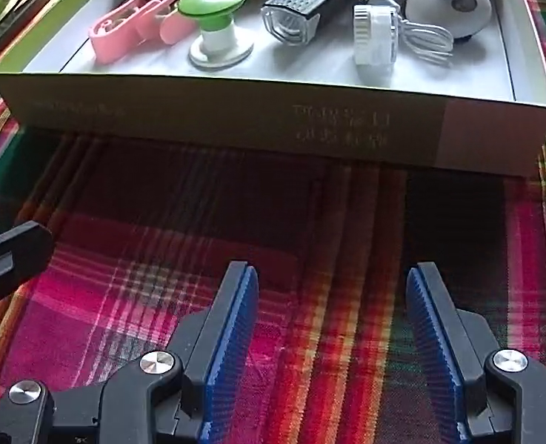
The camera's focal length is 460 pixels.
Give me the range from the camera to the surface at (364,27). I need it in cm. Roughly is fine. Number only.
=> 17
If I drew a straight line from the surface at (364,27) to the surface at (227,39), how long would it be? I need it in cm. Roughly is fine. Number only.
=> 7
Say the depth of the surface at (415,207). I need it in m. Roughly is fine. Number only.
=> 0.15
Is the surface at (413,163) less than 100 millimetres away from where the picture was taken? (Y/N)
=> N
